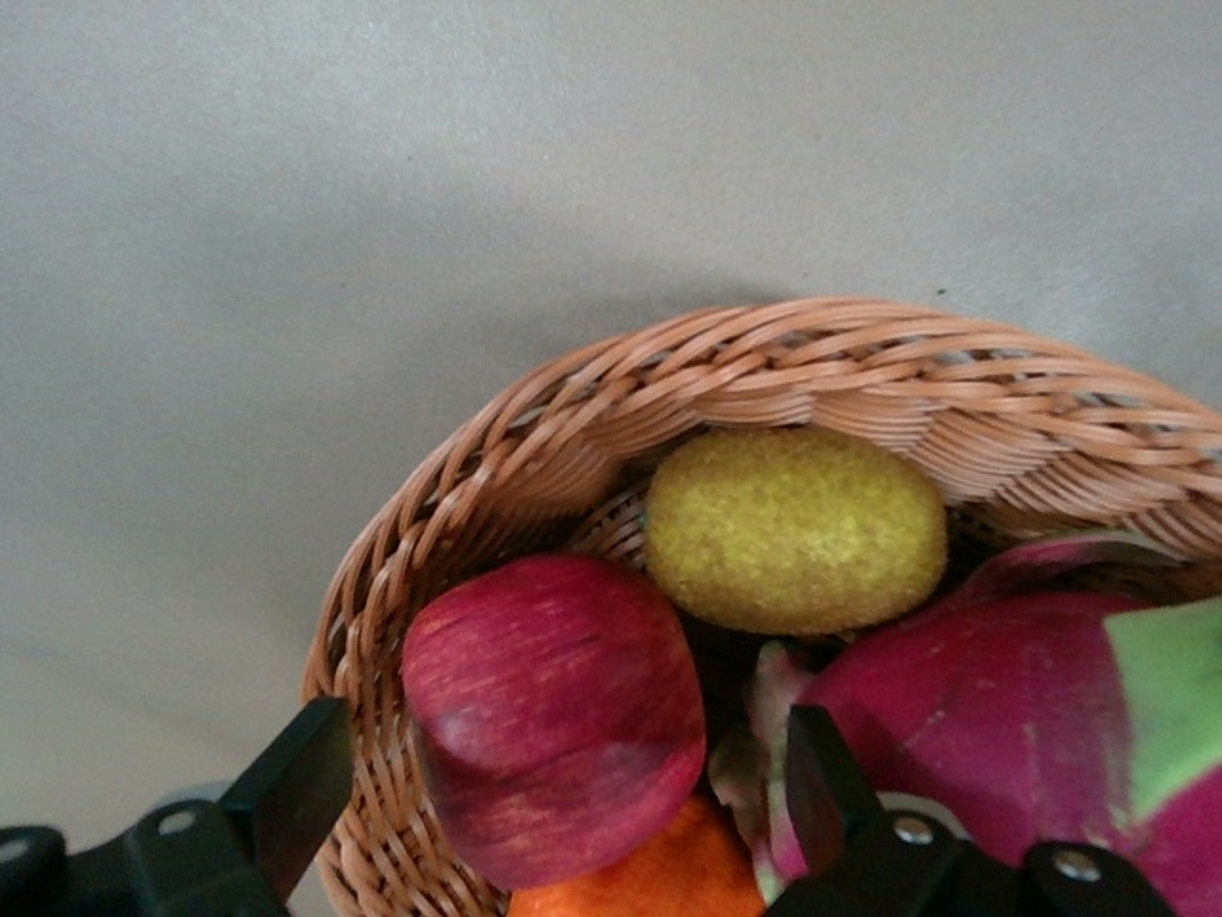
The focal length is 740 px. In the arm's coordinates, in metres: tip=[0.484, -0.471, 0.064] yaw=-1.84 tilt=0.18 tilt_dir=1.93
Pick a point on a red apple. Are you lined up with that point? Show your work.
Red apple: at (556, 717)
Spot straight below the gripper: (570, 746)
Offset right in the image ~ 0.002 m
Offset up in the image ~ 0.017 m
Image right, in the arm's axes = (cos(yaw), sin(yaw)) = (cos(-1.84), sin(-1.84)) = (-0.266, -0.964)
Image up, in the arm's axes = (-sin(yaw), cos(yaw)) = (0.964, -0.266)
Move = offset right * image right + offset up * image up = 0.002 * (-0.266, -0.964) + 0.017 * (0.964, -0.266) = (0.016, -0.006) m
New position = tip + move = (0.484, -0.471) + (0.016, -0.006) = (0.500, -0.477) m
Distance to move = sqrt(0.016**2 + (-0.006)**2) = 0.017 m
Lined up (within 0.02 m)? 0.017 < 0.02, so yes
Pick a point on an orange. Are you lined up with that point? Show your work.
Orange: at (621, 885)
Spot straight below the gripper: (570, 746)
Offset right in the image ~ 0.010 m
Offset up in the image ~ -0.037 m
Image right, in the arm's axes = (cos(yaw), sin(yaw)) = (cos(-1.84), sin(-1.84)) = (-0.266, -0.964)
Image up, in the arm's axes = (-sin(yaw), cos(yaw)) = (0.964, -0.266)
Move = offset right * image right + offset up * image up = 0.010 * (-0.266, -0.964) + (-0.037) * (0.964, -0.266) = (-0.038, 0.000) m
New position = tip + move = (0.484, -0.471) + (-0.038, 0.000) = (0.446, -0.471) m
Distance to move = sqrt((-0.038)**2 + 0.000**2) = 0.038 m
Lined up (within 0.02 m)? 0.038 >= 0.02, so no
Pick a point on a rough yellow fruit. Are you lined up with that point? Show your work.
Rough yellow fruit: at (797, 530)
Spot straight below the gripper: (570, 746)
Offset right in the image ~ 0.048 m
Offset up in the image ~ 0.051 m
Image right, in the arm's axes = (cos(yaw), sin(yaw)) = (cos(-1.84), sin(-1.84)) = (-0.266, -0.964)
Image up, in the arm's axes = (-sin(yaw), cos(yaw)) = (0.964, -0.266)
Move = offset right * image right + offset up * image up = 0.048 * (-0.266, -0.964) + 0.051 * (0.964, -0.266) = (0.036, -0.060) m
New position = tip + move = (0.484, -0.471) + (0.036, -0.060) = (0.520, -0.531) m
Distance to move = sqrt(0.036**2 + (-0.060)**2) = 0.070 m
Lined up (within 0.02 m)? 0.070 >= 0.02, so no
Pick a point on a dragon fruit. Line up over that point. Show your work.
Dragon fruit: at (993, 726)
Spot straight below the gripper: (570, 746)
Offset right in the image ~ 0.079 m
Offset up in the image ~ 0.024 m
Image right, in the arm's axes = (cos(yaw), sin(yaw)) = (cos(-1.84), sin(-1.84)) = (-0.266, -0.964)
Image up, in the arm's axes = (-sin(yaw), cos(yaw)) = (0.964, -0.266)
Move = offset right * image right + offset up * image up = 0.079 * (-0.266, -0.964) + 0.024 * (0.964, -0.266) = (0.002, -0.083) m
New position = tip + move = (0.484, -0.471) + (0.002, -0.083) = (0.486, -0.554) m
Distance to move = sqrt(0.002**2 + (-0.083)**2) = 0.083 m
Lined up already (within 0.02 m)? 0.083 >= 0.02, so no
